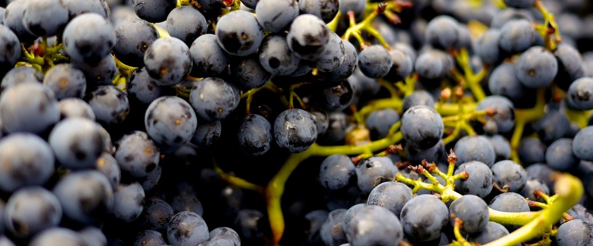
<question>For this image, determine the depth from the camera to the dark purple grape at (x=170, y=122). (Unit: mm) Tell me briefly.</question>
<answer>Approximately 181 mm.</answer>
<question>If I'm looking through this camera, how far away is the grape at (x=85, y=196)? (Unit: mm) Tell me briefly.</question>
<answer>Somewhere near 164 mm.</answer>
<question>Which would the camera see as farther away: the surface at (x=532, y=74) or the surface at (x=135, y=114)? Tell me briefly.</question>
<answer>the surface at (x=532, y=74)</answer>
